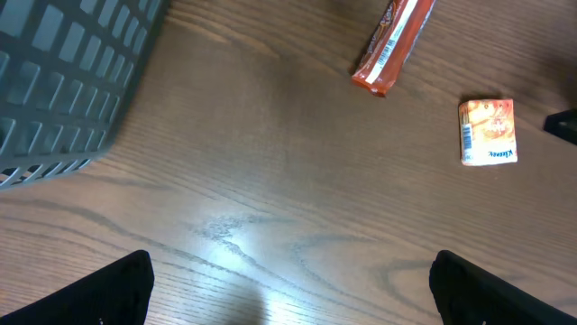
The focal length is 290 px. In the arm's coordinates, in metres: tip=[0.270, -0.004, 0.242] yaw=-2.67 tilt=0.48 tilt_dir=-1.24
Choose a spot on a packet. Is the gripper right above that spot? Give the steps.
Packet: pixel (406, 17)
Going straight down, the gripper lands at: (273, 194)
Offset right in the picture ≈ 0.145 m
Offset up in the picture ≈ 0.200 m
Picture right, in the arm's axes = (cos(yaw), sin(yaw)) = (cos(-2.67), sin(-2.67)) = (-0.891, -0.454)
Picture up, in the arm's axes = (-sin(yaw), cos(yaw)) = (0.454, -0.891)
Move = offset right × picture right + offset up × picture up = 0.145 × (-0.891, -0.454) + 0.200 × (0.454, -0.891) = (-0.038, -0.244) m
New position = tip + move = (0.270, -0.004) + (-0.038, -0.244) = (0.232, -0.248) m
Distance to move = √((-0.038)² + (-0.244)²) = 0.247 m
Lined up (within 0.02 m)? 0.247 ≥ 0.02, so no
